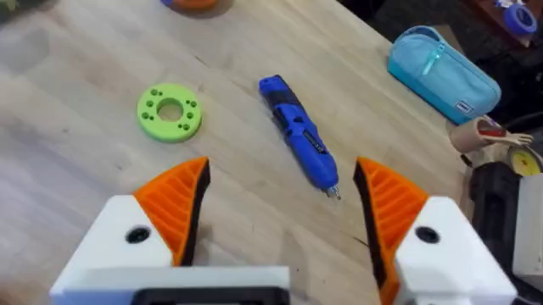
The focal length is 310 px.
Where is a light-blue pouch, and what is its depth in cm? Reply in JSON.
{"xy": [442, 72], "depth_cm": 60.4}
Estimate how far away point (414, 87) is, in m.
0.628
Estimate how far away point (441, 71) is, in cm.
60.4
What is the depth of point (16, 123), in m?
0.402
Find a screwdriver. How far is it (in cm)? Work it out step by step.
Position in the image: (299, 134)
Edge pixels: (268, 76), (335, 196)
Size in pixels = √((335 - 268)² + (196 - 76)²) = 137 px
Physical size ≈ 23.0 cm
Depth = focal length · physical size / size in pixels = 310 · 23.0 / 137 = 52.0 cm
